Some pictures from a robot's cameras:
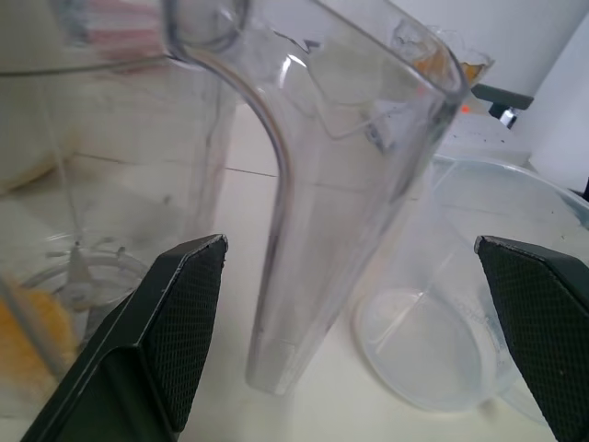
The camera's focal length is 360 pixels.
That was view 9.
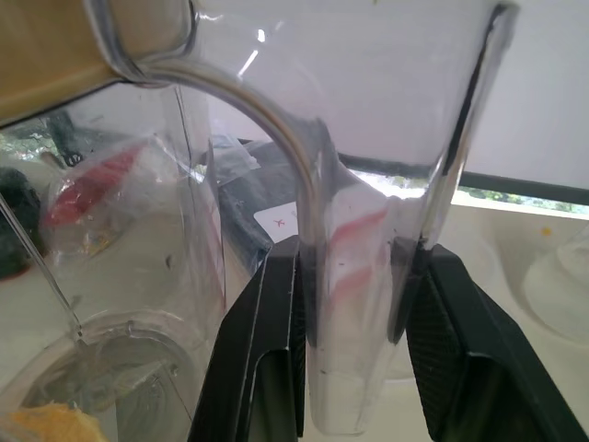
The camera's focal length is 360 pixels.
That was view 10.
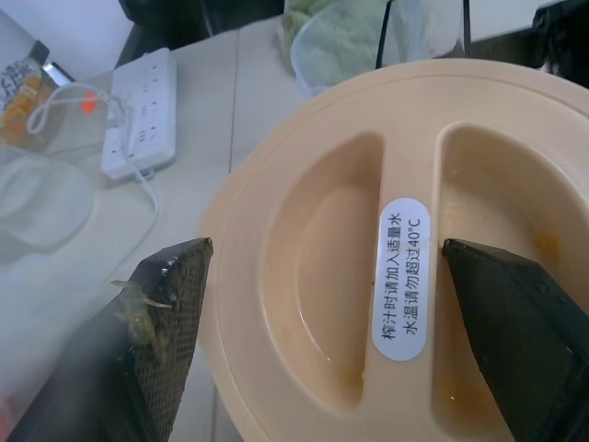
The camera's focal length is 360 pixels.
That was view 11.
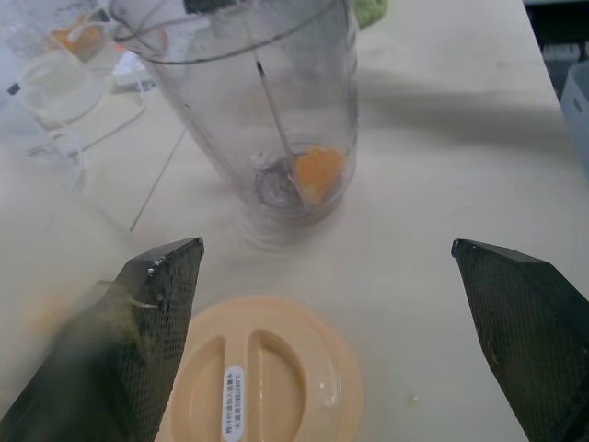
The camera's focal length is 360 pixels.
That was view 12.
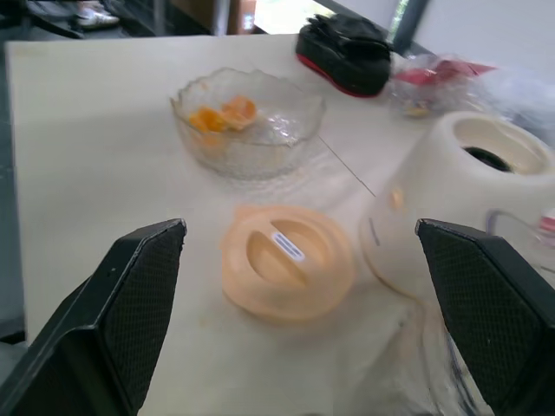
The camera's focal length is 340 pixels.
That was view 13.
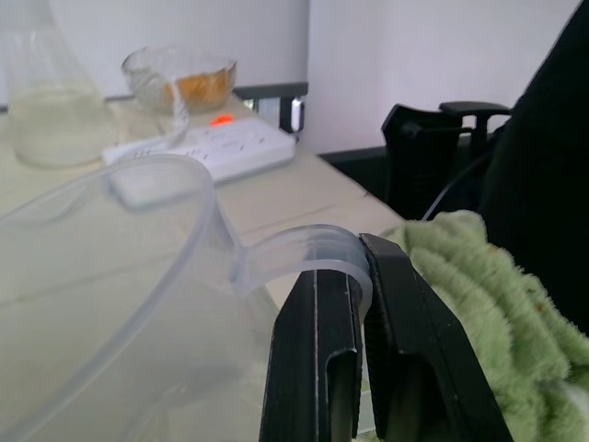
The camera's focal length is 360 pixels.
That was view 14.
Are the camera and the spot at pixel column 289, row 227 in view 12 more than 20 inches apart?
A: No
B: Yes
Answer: A: No
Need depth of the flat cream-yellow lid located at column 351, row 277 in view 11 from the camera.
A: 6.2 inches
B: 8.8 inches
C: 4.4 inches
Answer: C: 4.4 inches
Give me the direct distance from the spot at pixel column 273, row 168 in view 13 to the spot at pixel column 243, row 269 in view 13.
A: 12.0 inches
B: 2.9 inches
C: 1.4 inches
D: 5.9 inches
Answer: D: 5.9 inches
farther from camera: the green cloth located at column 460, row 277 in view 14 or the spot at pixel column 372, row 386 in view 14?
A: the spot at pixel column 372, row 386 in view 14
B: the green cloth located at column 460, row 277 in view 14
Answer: B: the green cloth located at column 460, row 277 in view 14
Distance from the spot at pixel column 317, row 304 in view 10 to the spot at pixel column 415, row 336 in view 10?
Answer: 0.8 inches
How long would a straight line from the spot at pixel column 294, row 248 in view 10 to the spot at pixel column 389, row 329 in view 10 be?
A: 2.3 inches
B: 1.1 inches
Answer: B: 1.1 inches
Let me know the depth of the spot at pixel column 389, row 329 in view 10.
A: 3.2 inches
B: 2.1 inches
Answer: A: 3.2 inches
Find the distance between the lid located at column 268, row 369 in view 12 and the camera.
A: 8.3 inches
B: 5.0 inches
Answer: A: 8.3 inches
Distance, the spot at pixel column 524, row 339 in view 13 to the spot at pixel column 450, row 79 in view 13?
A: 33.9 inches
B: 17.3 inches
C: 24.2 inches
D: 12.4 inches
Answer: C: 24.2 inches
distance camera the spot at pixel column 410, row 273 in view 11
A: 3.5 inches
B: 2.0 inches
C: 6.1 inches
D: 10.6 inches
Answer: A: 3.5 inches
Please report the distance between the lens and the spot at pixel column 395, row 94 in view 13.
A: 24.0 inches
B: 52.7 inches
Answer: A: 24.0 inches
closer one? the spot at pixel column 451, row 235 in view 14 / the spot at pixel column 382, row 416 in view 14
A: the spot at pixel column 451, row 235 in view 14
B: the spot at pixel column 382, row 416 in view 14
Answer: B: the spot at pixel column 382, row 416 in view 14
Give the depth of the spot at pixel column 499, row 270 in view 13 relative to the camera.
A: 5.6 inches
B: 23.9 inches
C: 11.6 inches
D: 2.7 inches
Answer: D: 2.7 inches
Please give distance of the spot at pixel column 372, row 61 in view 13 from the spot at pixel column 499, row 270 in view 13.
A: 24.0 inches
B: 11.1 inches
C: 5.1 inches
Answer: A: 24.0 inches
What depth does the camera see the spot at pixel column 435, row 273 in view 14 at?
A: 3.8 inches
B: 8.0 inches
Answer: B: 8.0 inches
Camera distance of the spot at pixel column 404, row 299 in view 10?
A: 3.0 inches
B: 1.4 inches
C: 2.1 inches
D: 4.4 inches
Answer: A: 3.0 inches
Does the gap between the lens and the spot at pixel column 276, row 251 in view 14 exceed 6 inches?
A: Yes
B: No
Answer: B: No
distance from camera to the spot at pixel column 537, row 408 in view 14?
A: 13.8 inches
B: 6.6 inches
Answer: B: 6.6 inches
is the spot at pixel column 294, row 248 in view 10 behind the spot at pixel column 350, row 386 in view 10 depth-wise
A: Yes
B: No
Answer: B: No
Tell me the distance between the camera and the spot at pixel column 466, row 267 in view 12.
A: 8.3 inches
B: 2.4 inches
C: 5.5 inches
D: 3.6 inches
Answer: D: 3.6 inches
